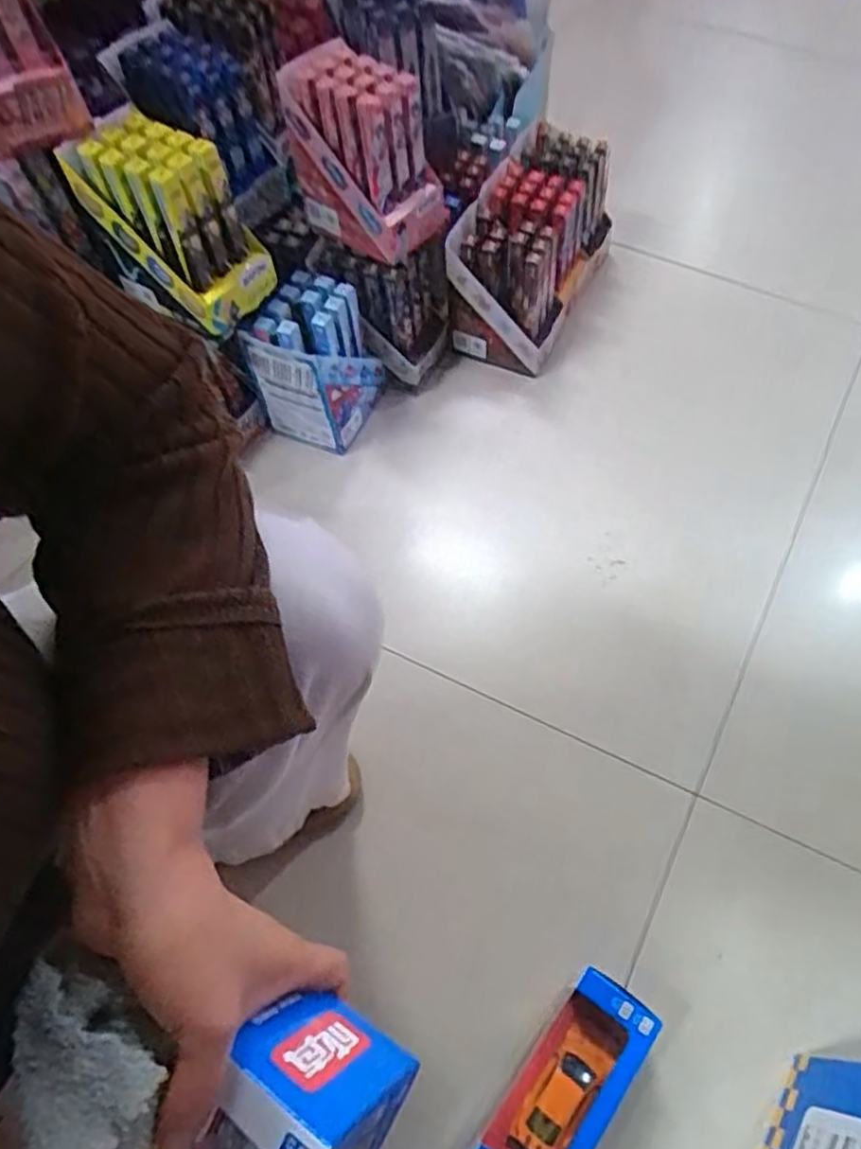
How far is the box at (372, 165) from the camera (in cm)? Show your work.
Opposite edges: (335, 38), (388, 265)
Real size ≈ 27.0 cm
Apparent size = √((388 - 335)² + (265 - 38)²) = 233 px
Focal length ≈ 710 px
Distance from the camera = focal length · real size / apparent size = 710 · 27.0 / 233 = 82.3 cm
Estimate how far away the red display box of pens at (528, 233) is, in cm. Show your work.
Opposite edges: (589, 138), (467, 355)
Real size ≈ 36.0 cm
Apparent size = √((589 - 467)² + (355 - 138)²) = 249 px
Distance from the camera = focal length · real size / apparent size = 710 · 36.0 / 249 = 102.7 cm
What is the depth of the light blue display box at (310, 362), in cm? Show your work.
Opposite edges: (283, 283), (346, 452)
Real size ≈ 22.7 cm
Apparent size = √((346 - 283)² + (452 - 283)²) = 180 px
Distance from the camera = focal length · real size / apparent size = 710 · 22.7 / 180 = 89.5 cm
